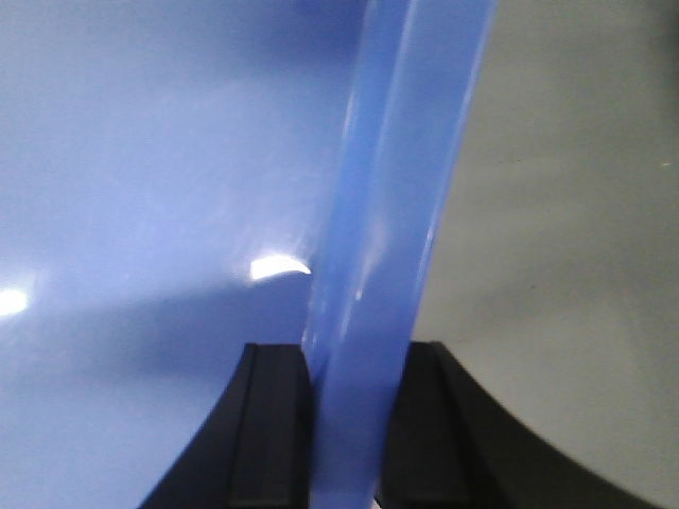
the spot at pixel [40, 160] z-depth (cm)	14.5
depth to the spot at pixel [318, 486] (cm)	9.2
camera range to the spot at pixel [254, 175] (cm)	15.1
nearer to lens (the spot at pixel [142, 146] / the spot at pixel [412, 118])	spot at pixel [412, 118]
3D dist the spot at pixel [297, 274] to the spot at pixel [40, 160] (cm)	7.7
